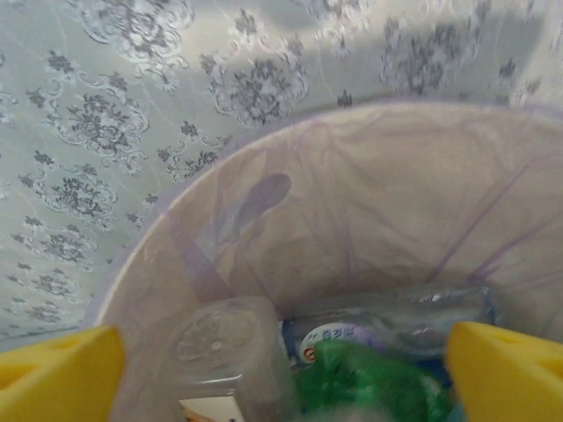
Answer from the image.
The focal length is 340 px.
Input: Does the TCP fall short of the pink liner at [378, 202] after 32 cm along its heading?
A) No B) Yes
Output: A)
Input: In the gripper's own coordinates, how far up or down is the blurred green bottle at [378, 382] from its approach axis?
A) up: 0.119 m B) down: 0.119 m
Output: B)
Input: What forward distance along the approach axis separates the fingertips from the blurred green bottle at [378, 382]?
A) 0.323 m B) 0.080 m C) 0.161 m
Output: B)
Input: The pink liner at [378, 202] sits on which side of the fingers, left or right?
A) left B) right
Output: B)
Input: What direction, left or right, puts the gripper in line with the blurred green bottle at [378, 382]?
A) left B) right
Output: B)
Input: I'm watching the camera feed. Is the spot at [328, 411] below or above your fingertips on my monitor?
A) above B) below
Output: B)
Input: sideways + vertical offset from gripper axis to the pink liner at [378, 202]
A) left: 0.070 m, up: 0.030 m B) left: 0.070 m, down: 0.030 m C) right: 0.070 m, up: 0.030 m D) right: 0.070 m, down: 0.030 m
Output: D)
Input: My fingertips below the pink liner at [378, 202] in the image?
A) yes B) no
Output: A)
